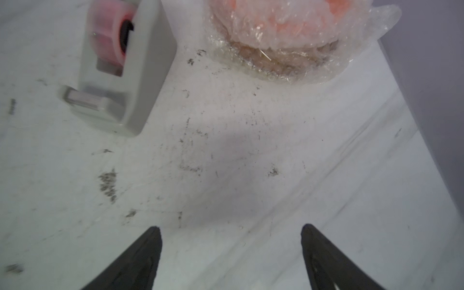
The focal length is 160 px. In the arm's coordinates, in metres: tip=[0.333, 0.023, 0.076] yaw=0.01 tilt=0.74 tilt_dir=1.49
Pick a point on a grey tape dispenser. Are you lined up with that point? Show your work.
Grey tape dispenser: pixel (120, 68)
Spot straight below the gripper: (224, 219)
Error right in the image ≈ -0.092 m
Error up in the image ≈ 0.116 m
Image right, in the arm's axes = (cos(yaw), sin(yaw)) = (cos(0.01), sin(0.01)) = (1.000, 0.010)
Image up, in the arm's axes = (-sin(yaw), cos(yaw)) = (-0.010, 1.000)
Move = error right × image right + error up × image up = -0.092 × (1.000, 0.010) + 0.116 × (-0.010, 1.000) = (-0.093, 0.115) m
Target = tip + move = (0.333, 0.023) + (-0.093, 0.115) = (0.240, 0.138) m
Length of the move = √((-0.093)² + 0.115²) = 0.148 m
Lined up (within 0.02 m)? 0.148 ≥ 0.02, so no
